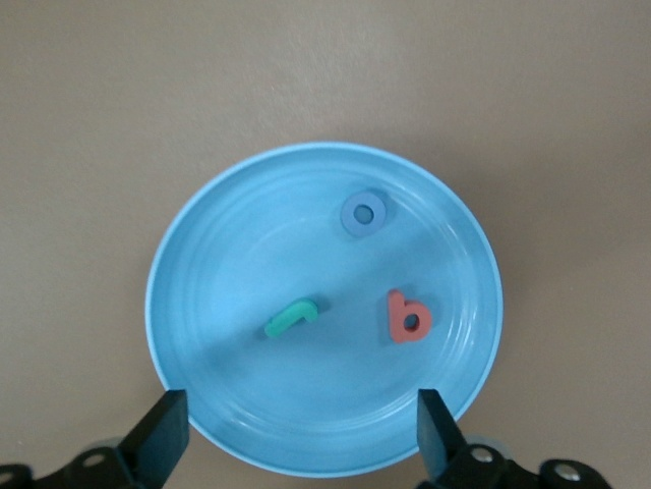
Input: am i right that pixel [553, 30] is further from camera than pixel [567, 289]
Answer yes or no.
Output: No.
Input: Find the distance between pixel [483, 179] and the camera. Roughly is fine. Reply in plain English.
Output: 230 mm, roughly.
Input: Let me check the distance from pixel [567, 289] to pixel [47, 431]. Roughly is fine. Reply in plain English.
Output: Around 345 mm.
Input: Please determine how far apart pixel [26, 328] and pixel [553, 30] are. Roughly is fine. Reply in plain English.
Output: The distance is about 352 mm.
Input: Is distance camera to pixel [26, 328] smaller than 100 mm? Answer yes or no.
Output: No.
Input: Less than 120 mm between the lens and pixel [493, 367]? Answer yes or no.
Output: No.
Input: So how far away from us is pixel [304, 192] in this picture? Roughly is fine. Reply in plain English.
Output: Close to 221 mm.
